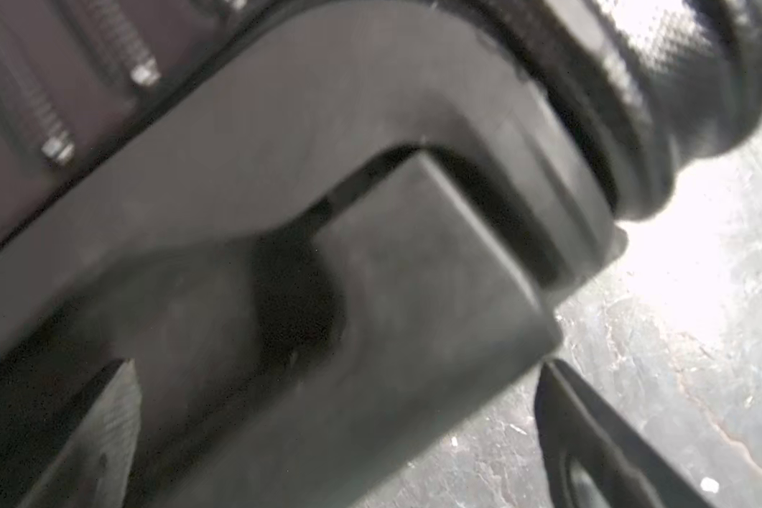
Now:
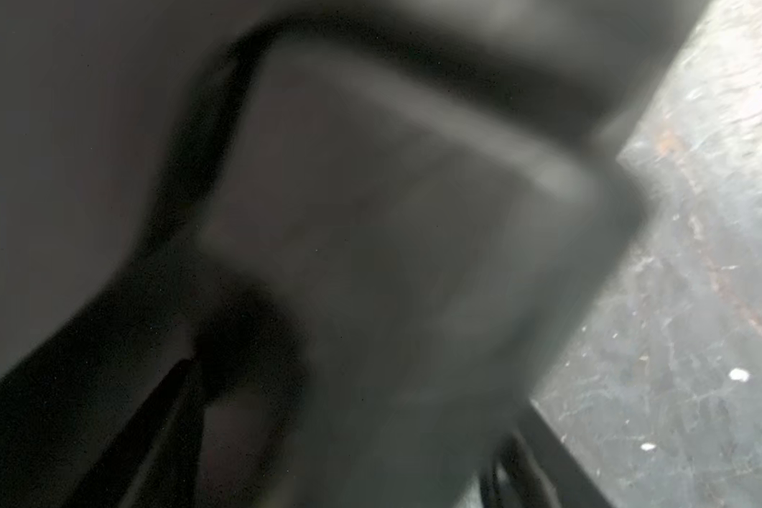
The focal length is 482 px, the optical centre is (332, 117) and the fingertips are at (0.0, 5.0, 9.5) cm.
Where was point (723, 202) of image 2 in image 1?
[680, 304]
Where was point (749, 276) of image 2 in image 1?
[708, 378]
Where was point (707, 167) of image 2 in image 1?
[667, 269]
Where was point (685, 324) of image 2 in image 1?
[659, 427]
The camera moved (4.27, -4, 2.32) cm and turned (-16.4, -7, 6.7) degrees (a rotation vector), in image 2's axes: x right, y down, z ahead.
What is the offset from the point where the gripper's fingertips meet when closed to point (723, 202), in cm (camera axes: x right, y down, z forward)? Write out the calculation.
Match in image 1: (680, 304)
Lens distortion: small, but non-square pixels can throw off triangulation
Estimated depth ≈ 22.5 cm
Right of the camera ≈ 18.3 cm
Down from the camera ≈ 3.7 cm
From the fingertips = (right, down, depth) - fingertips = (18.3, 3.7, 22.5) - (0.0, 5.0, 9.5) = (18.3, -1.3, 13.0) cm
Would closing now pinch that exact spot? no
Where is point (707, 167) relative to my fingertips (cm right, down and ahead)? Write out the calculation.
Match in image 1: (667, 269)
Lens distortion: small, but non-square pixels can throw off triangulation
Estimated depth ≈ 22.4 cm
Right of the camera = (x - centre x) · depth / focal length = (707 - 332) · 22.4 / 482 = 17.4 cm
Down from the camera = (y - centre y) · depth / focal length = (167 - 117) · 22.4 / 482 = 2.3 cm
From the fingertips = (right, down, depth) - fingertips = (17.4, 2.3, 22.4) - (0.0, 5.0, 9.5) = (17.4, -2.7, 12.9) cm
Would closing now pinch that exact spot? no
